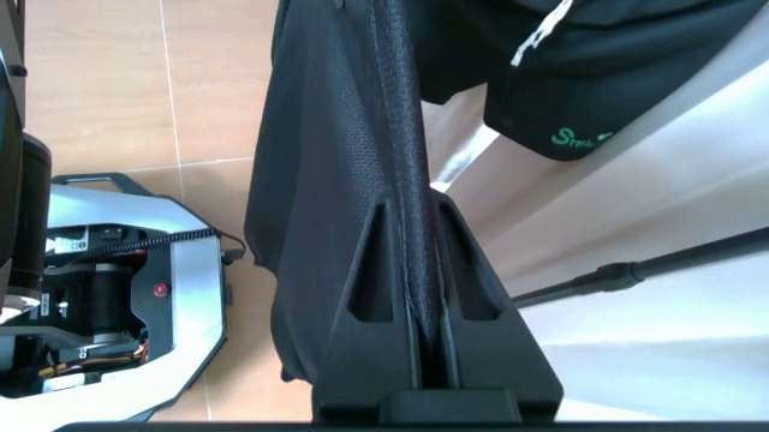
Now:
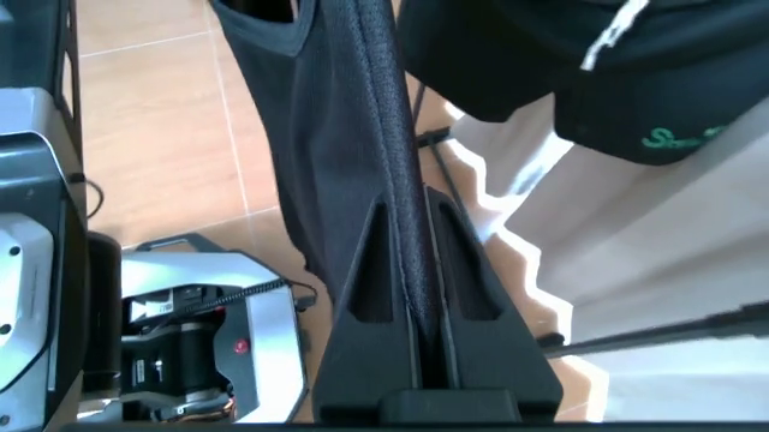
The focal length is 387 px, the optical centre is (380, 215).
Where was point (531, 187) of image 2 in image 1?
[457, 176]
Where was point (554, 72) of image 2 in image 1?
[490, 63]
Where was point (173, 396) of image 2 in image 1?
[79, 335]
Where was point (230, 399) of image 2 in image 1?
[140, 345]
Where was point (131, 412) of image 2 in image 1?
[25, 351]
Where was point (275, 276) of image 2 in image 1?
[204, 225]
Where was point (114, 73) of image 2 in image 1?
out of view
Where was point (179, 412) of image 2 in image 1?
[82, 355]
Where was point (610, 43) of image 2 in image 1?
[534, 45]
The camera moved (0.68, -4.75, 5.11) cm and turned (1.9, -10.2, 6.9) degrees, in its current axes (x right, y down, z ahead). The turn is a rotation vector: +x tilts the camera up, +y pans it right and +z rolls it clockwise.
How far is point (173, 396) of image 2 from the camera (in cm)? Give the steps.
In image 1: (79, 335)
Lens distortion: small
Without the rotation = (79, 335) rotated by (-1.9, 10.2, -6.9) degrees = (189, 364)
Parallax in y = 364 - 396 = -32 px
Pixels from centre = 364 - 215 = 149 px
Depth = (focal length × move down - pixels from centre × move ahead) / parallax = (387 × (-4.75) - 149 × 5.11) / (-32) = (-1838.25 - 761.39) / (-32) = -2599.64 / (-32) = 81.2 cm
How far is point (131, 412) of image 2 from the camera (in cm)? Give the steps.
In image 1: (25, 351)
Lens distortion: small
Without the rotation = (25, 351) rotated by (-1.9, 10.2, -6.9) degrees = (148, 381)
Parallax in y = 381 - 412 = -31 px
Pixels from centre = 381 - 215 = 166 px
Depth = (focal length × move down - pixels from centre × move ahead) / parallax = (387 × (-4.75) - 166 × 5.11) / (-31) = (-1838.25 - 848.26) / (-31) = -2686.51 / (-31) = 86.7 cm
